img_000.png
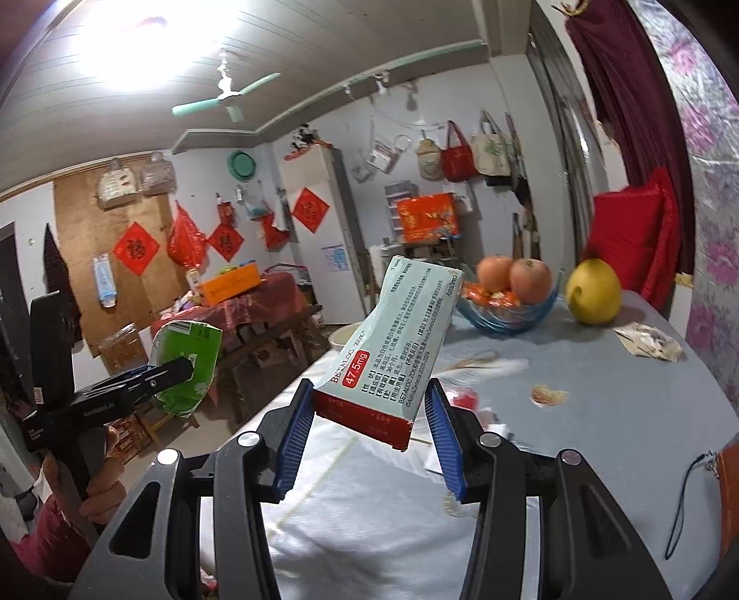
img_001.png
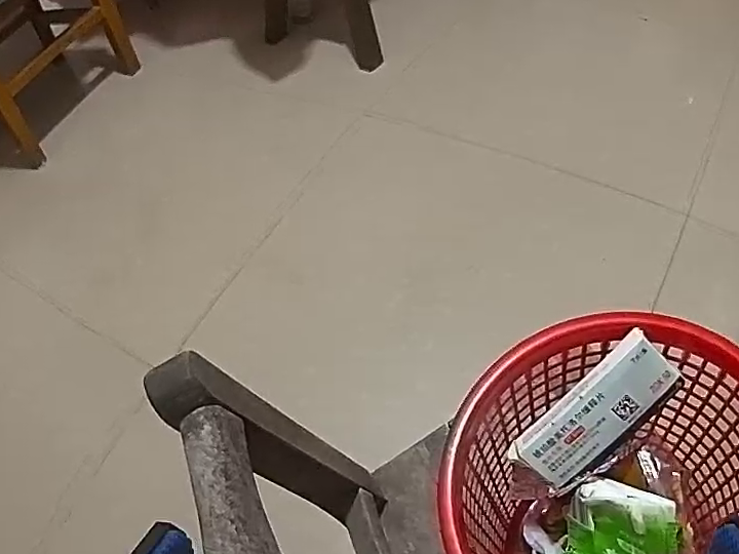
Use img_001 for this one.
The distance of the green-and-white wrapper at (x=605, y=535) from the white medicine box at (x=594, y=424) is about 7.0 cm.
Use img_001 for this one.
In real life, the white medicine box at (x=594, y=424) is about 10.4 cm long.
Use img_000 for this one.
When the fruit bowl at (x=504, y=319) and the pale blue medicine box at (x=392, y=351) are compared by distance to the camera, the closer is the pale blue medicine box.
